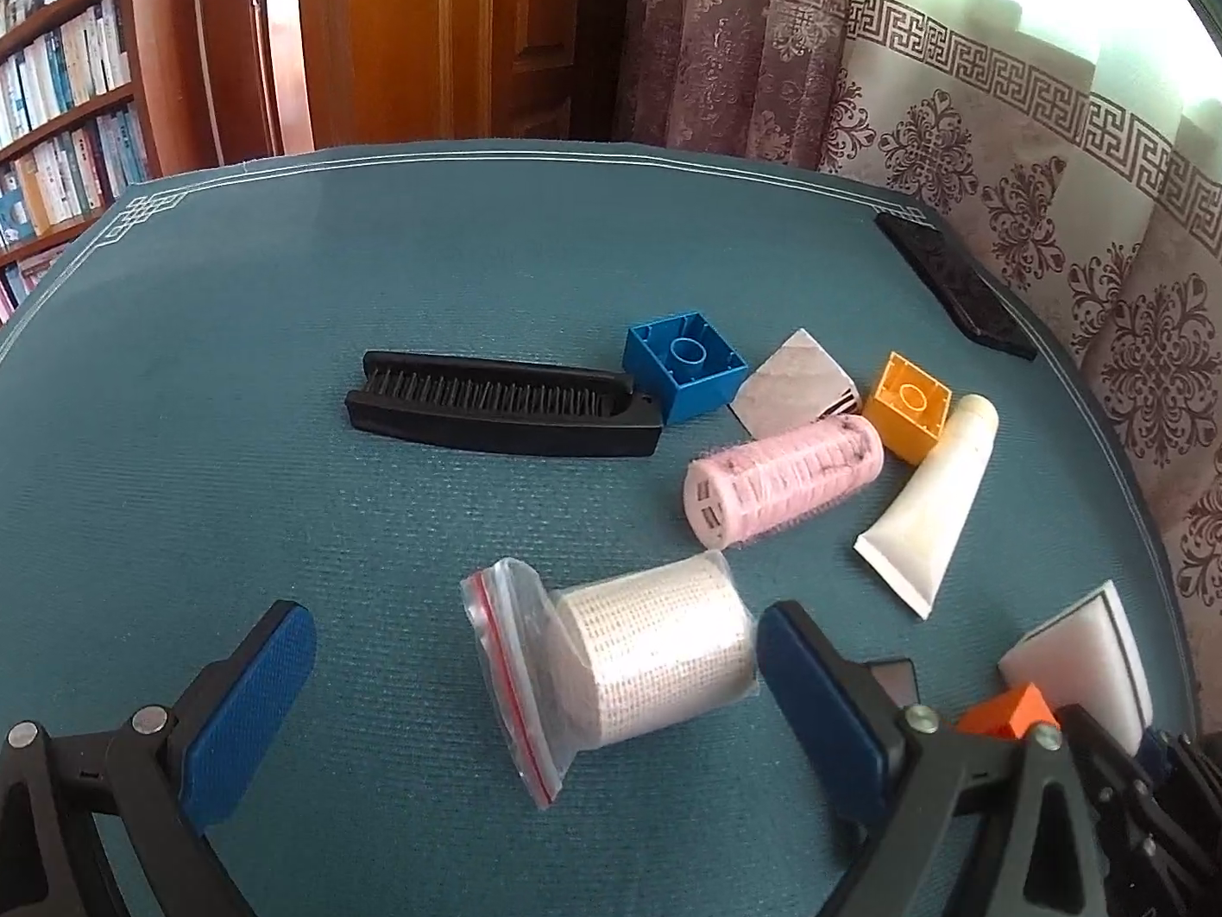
Q: If the image were rotated by four quarter turns, would the black comb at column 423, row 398 sit on the left or right?
A: left
Q: If this photo were printed on clear film and viewed from the front, would the black comb be on the left or right of the pink foam tube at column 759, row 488?
A: left
Q: If pixels are streamed from the bottom row upward, does the pink foam tube arrive after the bagged gauze roll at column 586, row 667?
A: yes
